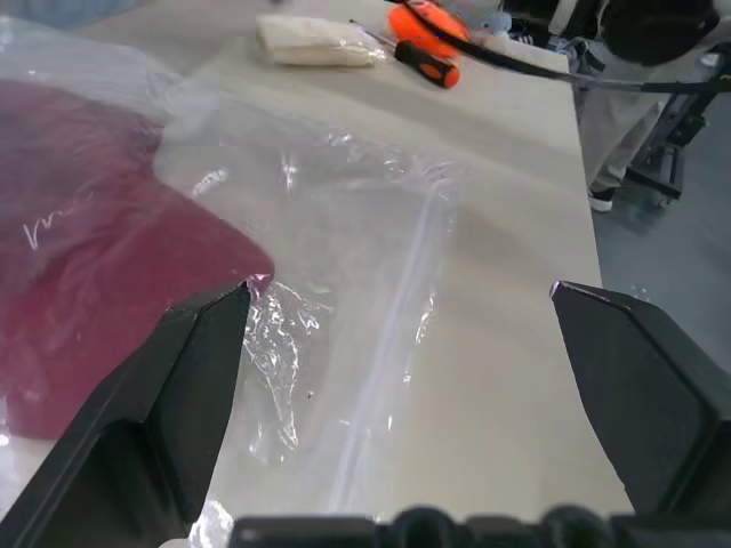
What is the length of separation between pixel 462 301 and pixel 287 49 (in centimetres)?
30.7

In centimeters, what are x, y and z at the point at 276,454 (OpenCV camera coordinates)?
(-3.4, 7.0, 17.6)

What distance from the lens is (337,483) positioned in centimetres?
17.5

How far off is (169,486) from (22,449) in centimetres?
12.6

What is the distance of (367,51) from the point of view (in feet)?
1.512

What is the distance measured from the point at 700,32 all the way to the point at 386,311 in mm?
236

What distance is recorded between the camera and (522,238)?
31.1 cm

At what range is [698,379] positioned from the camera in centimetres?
6.1

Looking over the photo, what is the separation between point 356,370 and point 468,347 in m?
0.064

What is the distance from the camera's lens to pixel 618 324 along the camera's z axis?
0.253 feet

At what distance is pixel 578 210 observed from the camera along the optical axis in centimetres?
35.7

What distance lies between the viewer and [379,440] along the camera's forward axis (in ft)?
0.629

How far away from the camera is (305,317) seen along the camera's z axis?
0.730 ft

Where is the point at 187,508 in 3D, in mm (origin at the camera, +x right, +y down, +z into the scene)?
(-27, 36, 68)

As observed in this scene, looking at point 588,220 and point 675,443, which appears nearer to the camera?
point 675,443

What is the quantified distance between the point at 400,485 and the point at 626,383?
0.129 metres

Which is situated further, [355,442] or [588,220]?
[588,220]

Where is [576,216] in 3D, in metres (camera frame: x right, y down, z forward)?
(0.167, -0.047, 0.350)

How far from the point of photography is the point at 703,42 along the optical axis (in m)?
0.255

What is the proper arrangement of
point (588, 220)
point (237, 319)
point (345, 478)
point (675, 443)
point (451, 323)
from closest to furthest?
point (675, 443) → point (237, 319) → point (345, 478) → point (451, 323) → point (588, 220)

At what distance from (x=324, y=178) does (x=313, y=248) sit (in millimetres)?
69

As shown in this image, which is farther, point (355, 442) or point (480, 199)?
point (480, 199)

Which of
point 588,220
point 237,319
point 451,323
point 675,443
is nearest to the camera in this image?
point 675,443
